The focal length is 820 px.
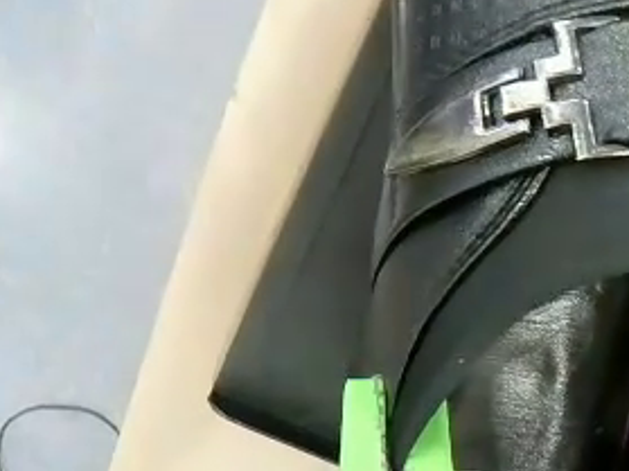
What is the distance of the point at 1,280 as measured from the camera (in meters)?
1.186

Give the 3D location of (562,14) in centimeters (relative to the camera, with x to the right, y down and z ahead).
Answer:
(3.3, -3.0, 10.3)

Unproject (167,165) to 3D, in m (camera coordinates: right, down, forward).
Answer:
(-0.215, -0.101, 1.181)

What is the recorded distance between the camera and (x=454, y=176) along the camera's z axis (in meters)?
0.110

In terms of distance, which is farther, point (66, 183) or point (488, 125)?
point (66, 183)

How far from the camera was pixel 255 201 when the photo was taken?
30.2 centimetres

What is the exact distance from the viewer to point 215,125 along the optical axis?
1180 mm

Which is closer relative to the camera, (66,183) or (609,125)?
(609,125)

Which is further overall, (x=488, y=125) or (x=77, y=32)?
(x=77, y=32)

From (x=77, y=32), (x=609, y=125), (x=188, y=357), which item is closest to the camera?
(x=609, y=125)

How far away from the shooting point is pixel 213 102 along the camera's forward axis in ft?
3.864

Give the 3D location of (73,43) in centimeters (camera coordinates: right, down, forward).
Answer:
(-36.8, -28.6, 117.6)

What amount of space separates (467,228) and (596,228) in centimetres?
1.8

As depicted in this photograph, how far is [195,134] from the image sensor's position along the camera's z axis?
117.9 centimetres

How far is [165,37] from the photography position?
1.175m

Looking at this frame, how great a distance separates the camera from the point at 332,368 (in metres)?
0.242

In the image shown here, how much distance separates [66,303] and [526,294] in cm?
115.9

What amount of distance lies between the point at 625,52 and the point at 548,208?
0.90 inches

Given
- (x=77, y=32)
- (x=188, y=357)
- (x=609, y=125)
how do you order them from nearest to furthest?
(x=609, y=125), (x=188, y=357), (x=77, y=32)

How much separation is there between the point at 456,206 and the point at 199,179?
1092 mm

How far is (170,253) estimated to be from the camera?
1.184 meters

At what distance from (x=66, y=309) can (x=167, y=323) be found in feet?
3.075
